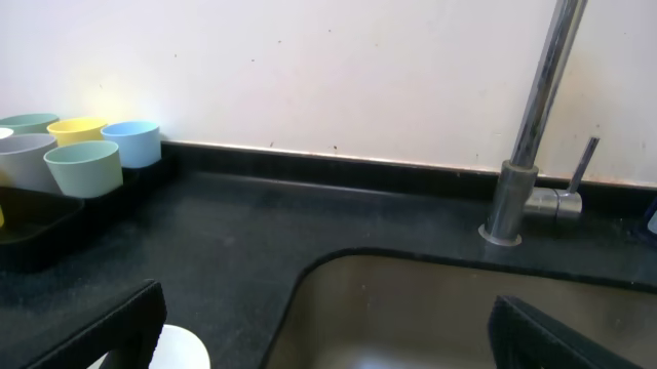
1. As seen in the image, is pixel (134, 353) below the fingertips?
Yes.
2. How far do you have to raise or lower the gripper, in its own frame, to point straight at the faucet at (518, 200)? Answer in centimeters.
11.7cm down.
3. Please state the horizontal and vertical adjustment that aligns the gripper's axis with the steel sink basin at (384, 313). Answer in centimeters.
6.2cm right, 23.4cm down.
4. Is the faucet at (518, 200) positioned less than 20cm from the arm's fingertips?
No.
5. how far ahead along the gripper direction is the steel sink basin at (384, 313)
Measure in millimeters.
198mm.
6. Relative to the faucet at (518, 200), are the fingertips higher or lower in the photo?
Lower.
